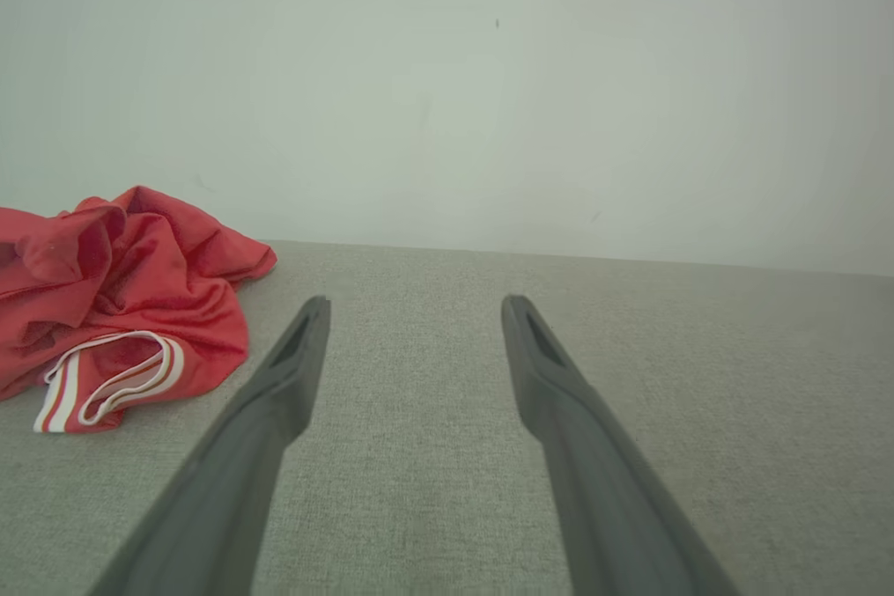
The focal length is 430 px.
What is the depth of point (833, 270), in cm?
64.1
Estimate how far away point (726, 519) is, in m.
0.198
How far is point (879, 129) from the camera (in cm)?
55.4
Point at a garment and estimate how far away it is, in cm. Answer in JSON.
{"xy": [91, 298], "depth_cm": 23.4}
